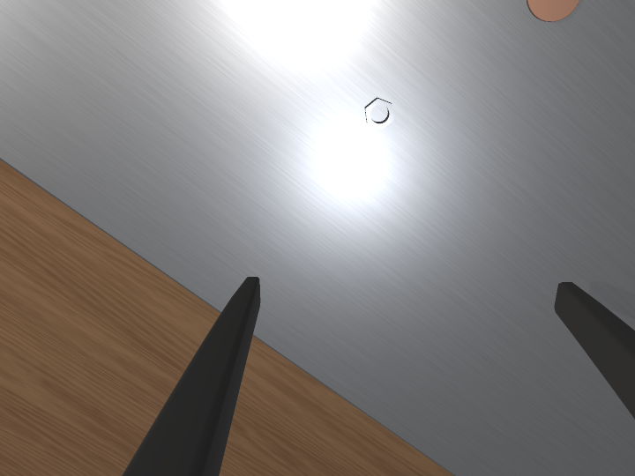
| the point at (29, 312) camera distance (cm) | 106 |
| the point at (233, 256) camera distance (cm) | 30 |
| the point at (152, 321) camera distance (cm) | 106 |
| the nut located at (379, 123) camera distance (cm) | 27 |
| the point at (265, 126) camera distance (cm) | 28 |
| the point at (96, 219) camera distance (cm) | 29 |
